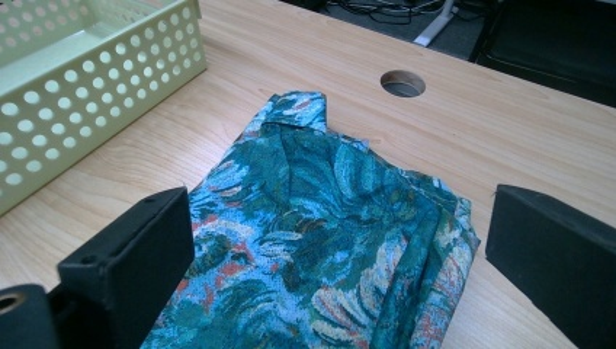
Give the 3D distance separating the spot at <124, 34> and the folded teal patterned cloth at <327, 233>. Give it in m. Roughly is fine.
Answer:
approx. 0.23 m
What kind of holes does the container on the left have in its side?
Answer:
Its side has rows of round holes.
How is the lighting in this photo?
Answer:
Fairly even indoor light
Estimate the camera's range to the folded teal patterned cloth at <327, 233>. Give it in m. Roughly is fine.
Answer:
approx. 0.22 m
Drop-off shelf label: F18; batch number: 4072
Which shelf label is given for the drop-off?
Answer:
The drop-off shelf label is F18.
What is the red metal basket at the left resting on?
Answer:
The basket is actually pale green and looks like plastic, and it rests on the wood-look table.
